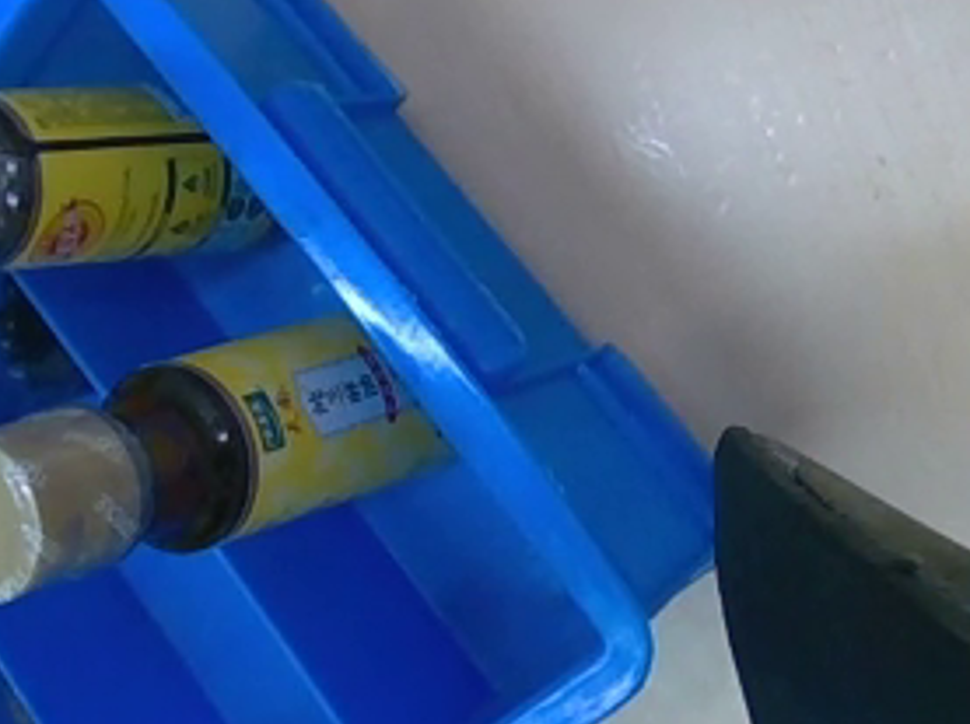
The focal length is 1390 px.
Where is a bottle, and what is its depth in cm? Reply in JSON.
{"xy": [222, 442], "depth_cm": 25.4}
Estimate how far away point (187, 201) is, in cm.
31.4
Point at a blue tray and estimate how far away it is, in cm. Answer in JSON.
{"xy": [260, 718], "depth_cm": 39.1}
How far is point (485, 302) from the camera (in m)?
0.280
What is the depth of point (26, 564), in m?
0.218
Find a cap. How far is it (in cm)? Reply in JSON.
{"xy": [36, 501], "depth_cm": 21.7}
